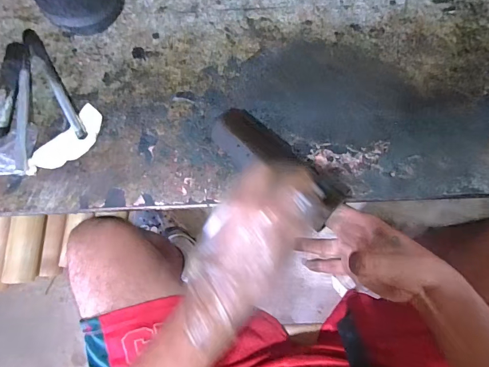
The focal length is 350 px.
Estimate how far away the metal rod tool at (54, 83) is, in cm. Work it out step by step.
Edge pixels: (26, 30), (85, 138)
Physical size parallel to the image plane ~ 17.0 cm
Size in pixels = sqrt((85 - 26)**2 + (138 - 30)**2) = 123 px
Distance from the camera = focal length * physical size / size in pixels = 350 * 17.0 / 123 = 48.4 cm
